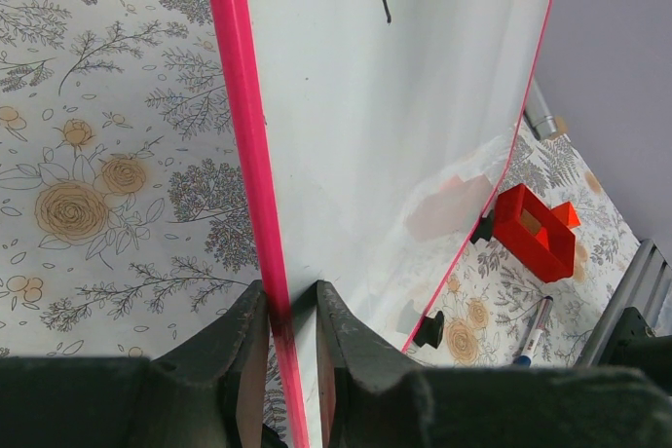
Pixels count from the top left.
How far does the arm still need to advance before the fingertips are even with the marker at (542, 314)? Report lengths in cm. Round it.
About 14 cm.
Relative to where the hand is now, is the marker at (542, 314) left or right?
Right.
